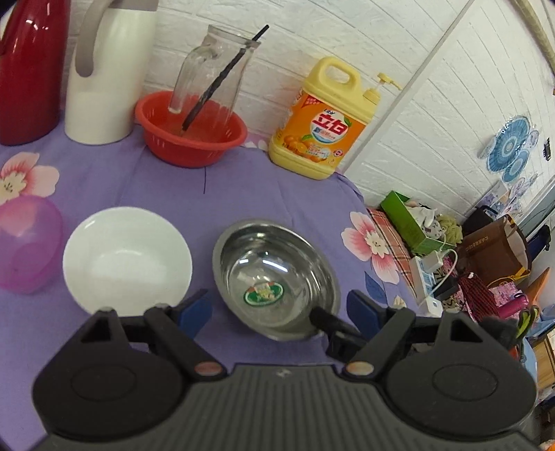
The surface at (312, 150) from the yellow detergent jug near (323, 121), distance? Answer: 61 millimeters
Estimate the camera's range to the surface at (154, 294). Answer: 206 millimeters
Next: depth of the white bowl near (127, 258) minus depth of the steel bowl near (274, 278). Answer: -79 millimeters
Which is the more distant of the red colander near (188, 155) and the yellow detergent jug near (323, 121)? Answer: the yellow detergent jug
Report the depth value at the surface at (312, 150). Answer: 471 millimeters
